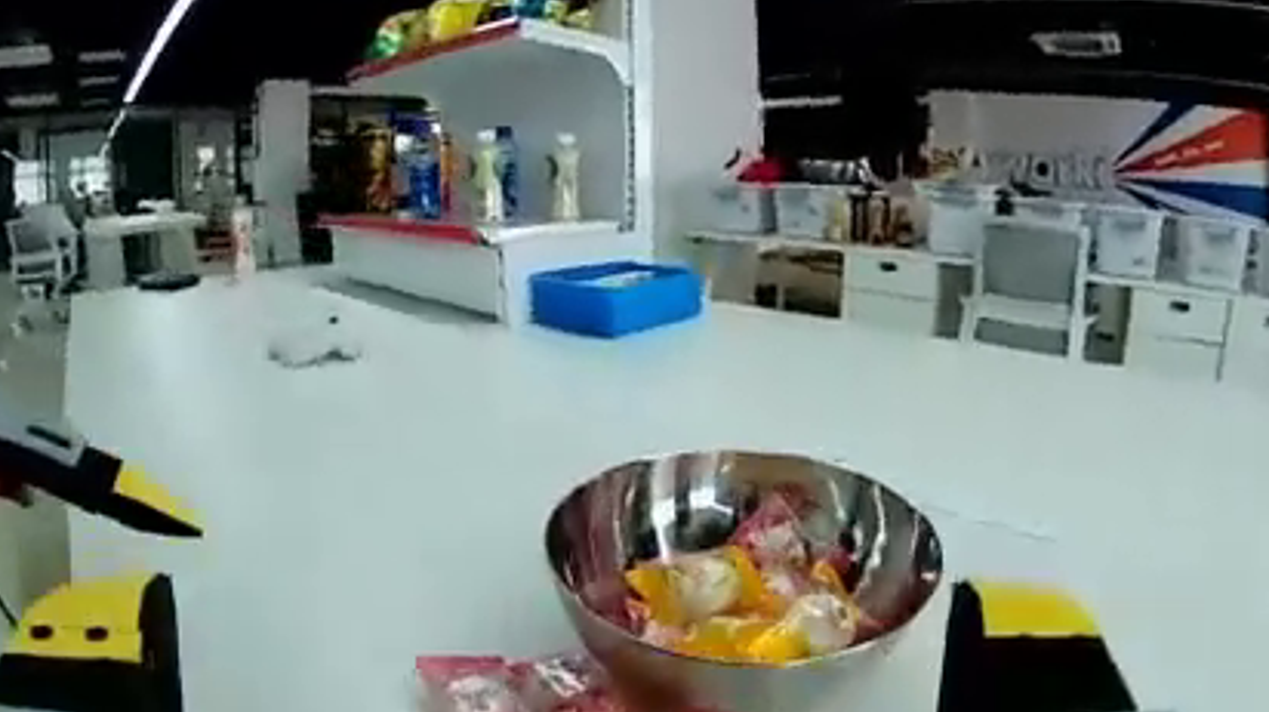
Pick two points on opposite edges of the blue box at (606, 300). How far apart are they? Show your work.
Physical span ≈ 30.4 cm
Opposite edges: (534, 300), (700, 300)
Apparent span = 700 − 534 = 166 px
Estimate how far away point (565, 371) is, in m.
0.87
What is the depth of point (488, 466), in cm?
57.8
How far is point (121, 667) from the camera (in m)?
0.06
